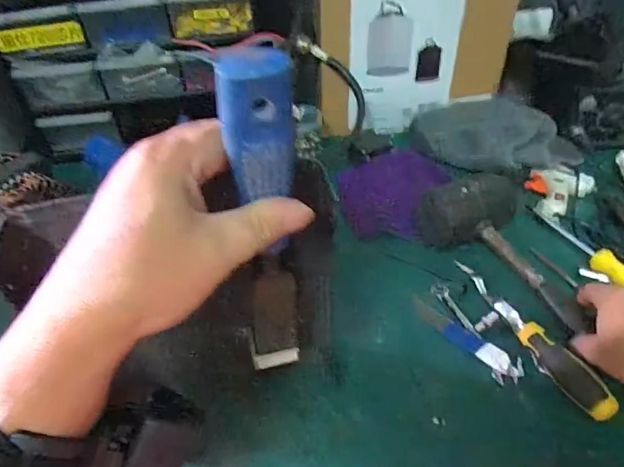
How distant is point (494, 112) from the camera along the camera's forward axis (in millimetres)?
687

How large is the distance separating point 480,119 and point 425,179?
168mm

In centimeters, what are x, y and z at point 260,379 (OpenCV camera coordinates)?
(-4.4, 12.5, 37.9)

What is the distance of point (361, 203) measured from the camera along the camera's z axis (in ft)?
1.82

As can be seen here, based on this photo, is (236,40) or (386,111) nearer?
(236,40)

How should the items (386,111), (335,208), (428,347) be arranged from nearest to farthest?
1. (428,347)
2. (335,208)
3. (386,111)

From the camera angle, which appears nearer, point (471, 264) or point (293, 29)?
point (471, 264)

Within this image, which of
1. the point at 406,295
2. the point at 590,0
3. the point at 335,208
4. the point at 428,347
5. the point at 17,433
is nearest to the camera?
the point at 17,433

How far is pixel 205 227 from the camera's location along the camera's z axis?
18.4 centimetres

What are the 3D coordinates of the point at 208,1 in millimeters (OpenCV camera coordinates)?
(-138, -310, 592)

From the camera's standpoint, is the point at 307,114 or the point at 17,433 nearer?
the point at 17,433

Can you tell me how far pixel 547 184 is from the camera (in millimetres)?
580

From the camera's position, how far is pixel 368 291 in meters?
0.47

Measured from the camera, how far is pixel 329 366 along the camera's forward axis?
0.40m

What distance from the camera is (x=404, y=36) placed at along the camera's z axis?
2.027ft

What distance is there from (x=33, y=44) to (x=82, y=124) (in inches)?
4.96

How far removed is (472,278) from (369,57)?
1.138ft

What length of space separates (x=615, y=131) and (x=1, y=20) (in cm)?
82.7

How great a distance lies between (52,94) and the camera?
64.6cm

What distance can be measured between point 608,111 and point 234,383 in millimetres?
624

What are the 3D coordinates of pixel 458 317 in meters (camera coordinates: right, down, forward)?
(0.144, 0.084, 0.447)

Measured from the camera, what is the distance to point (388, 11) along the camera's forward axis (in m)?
0.60

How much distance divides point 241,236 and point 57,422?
10.3 centimetres
